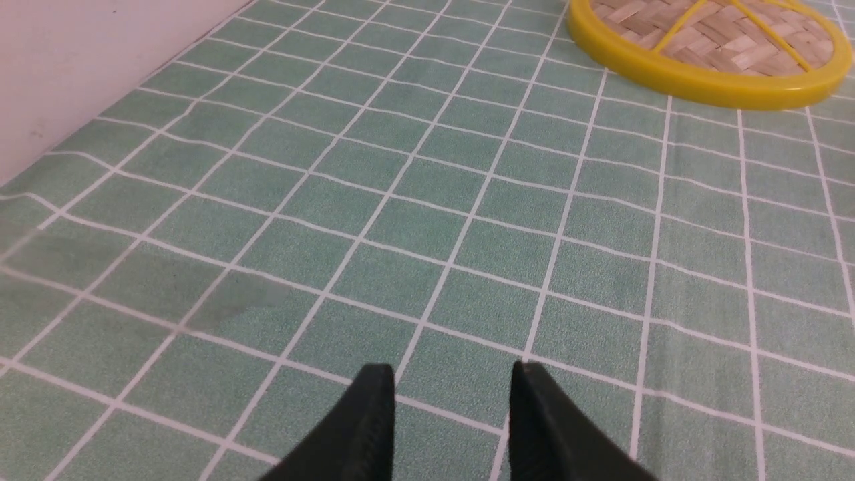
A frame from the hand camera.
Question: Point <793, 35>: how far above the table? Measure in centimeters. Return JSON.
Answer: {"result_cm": 2.7}

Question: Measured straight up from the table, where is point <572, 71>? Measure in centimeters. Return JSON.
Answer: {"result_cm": 0.0}

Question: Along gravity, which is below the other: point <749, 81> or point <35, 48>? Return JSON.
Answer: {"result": "point <749, 81>"}

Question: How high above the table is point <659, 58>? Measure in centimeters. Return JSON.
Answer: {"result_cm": 1.8}

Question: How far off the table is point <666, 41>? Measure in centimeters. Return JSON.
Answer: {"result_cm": 2.3}

